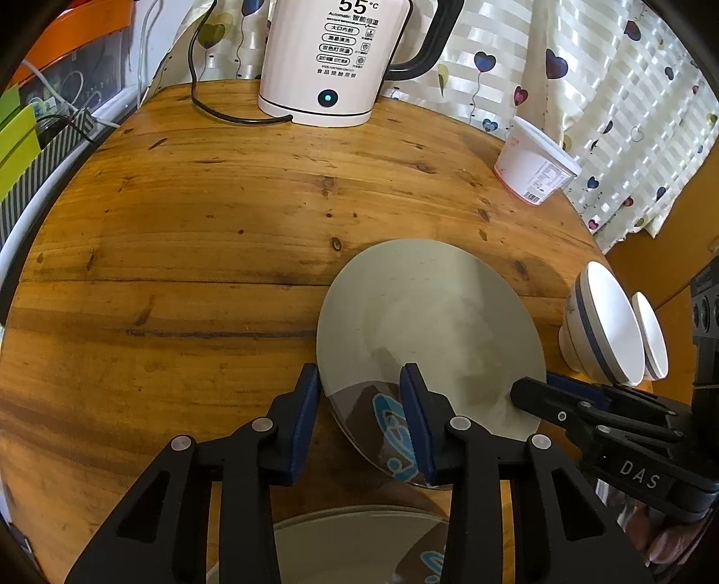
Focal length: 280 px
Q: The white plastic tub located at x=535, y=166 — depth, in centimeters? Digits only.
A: 26.1
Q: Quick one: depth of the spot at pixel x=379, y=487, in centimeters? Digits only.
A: 11.4
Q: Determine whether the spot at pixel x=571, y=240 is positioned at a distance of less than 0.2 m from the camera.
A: no
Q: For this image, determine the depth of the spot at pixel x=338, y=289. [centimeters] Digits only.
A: 13.9
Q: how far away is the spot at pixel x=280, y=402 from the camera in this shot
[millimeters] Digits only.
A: 90
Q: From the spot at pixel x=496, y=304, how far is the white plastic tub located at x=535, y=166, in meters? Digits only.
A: 0.230
